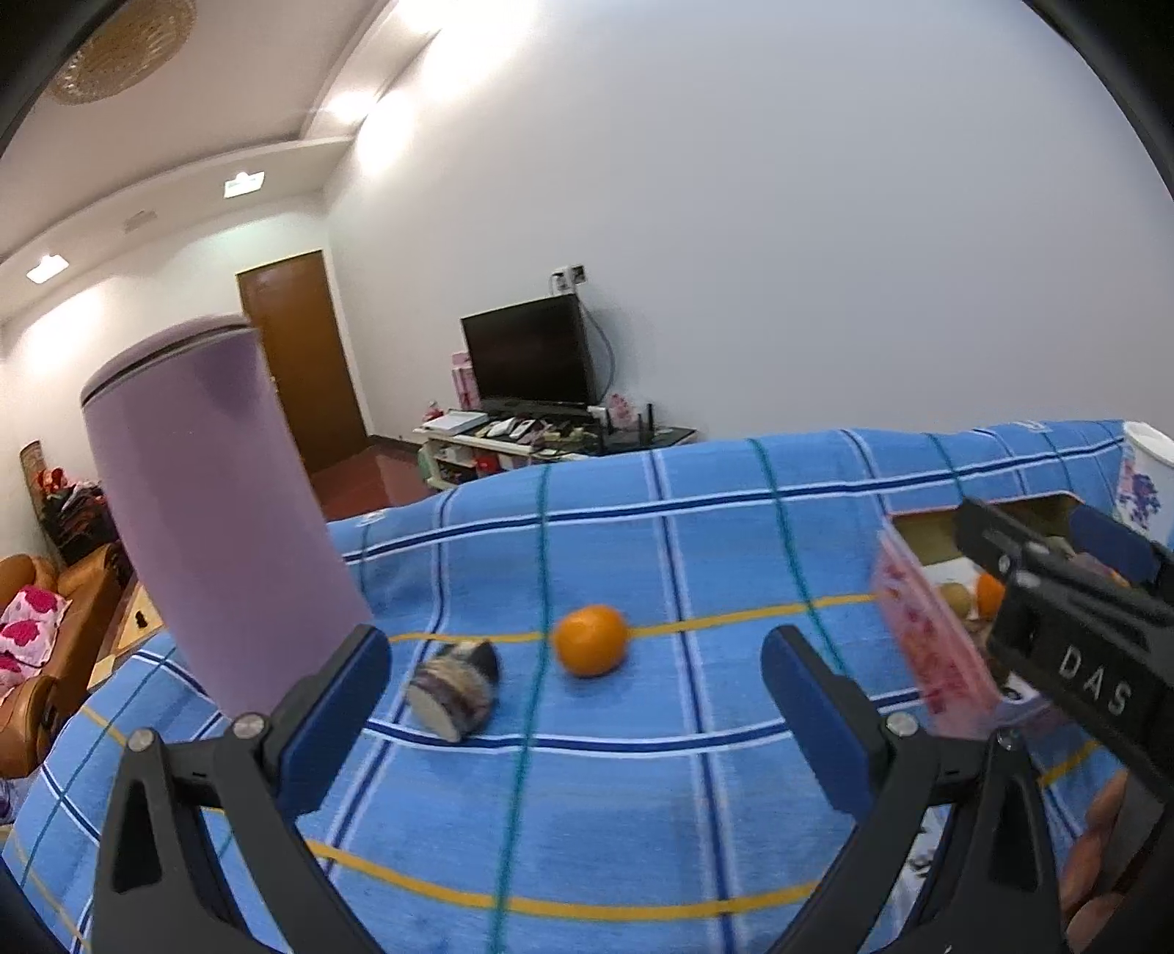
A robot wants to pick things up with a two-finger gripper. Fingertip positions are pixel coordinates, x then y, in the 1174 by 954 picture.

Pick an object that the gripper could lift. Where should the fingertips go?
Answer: [[534, 682], [651, 622]]

